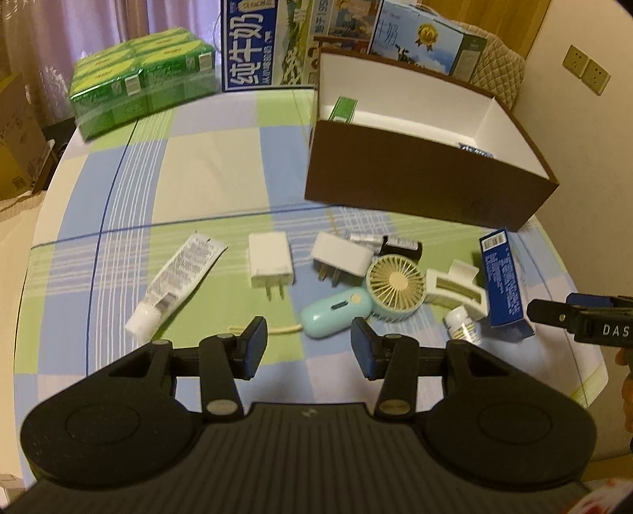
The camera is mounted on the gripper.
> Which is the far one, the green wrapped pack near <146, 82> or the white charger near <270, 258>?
the green wrapped pack
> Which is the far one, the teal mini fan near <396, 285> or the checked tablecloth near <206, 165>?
the checked tablecloth
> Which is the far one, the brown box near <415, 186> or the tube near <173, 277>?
the brown box
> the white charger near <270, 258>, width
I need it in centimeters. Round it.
4 centimeters
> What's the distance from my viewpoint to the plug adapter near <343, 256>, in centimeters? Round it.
27 centimeters
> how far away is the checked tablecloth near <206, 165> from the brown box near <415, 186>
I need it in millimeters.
274 millimeters
